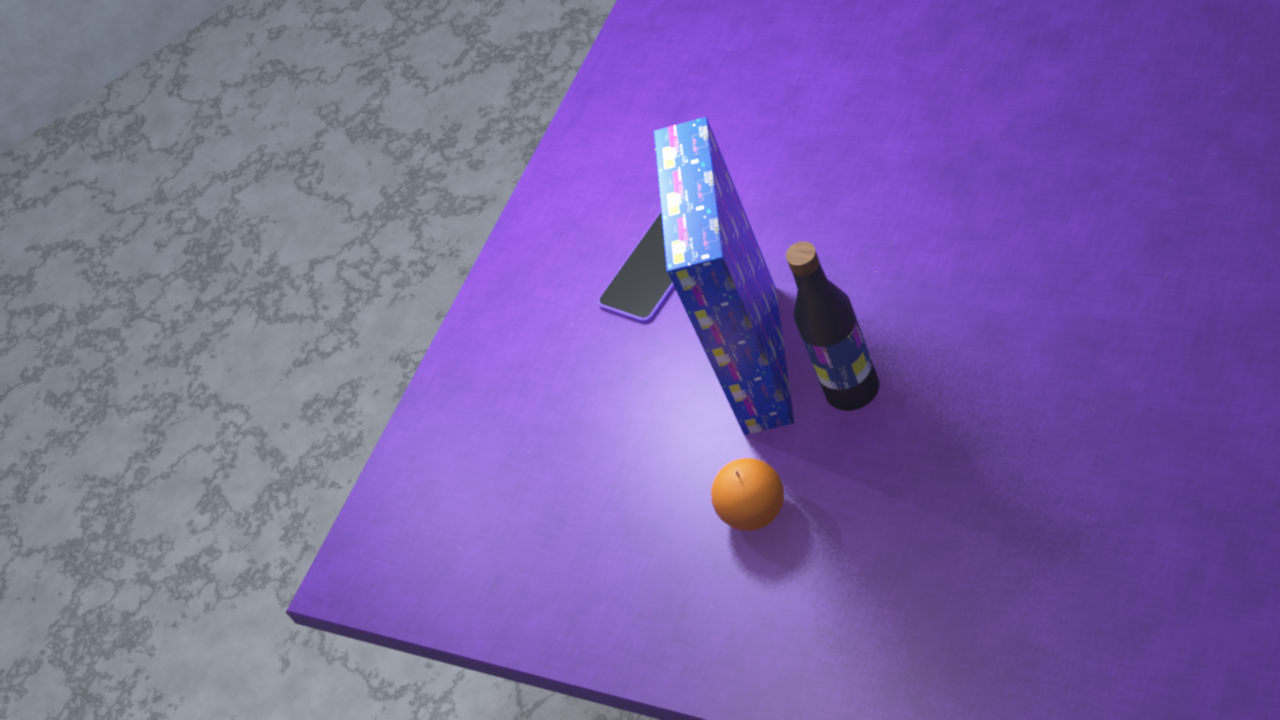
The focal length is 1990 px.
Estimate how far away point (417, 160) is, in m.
3.94
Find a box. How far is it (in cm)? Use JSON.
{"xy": [722, 276], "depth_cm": 193.1}
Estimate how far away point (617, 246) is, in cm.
235.8
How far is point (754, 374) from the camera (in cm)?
205.4
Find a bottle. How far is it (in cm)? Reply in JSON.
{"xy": [831, 333], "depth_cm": 200.9}
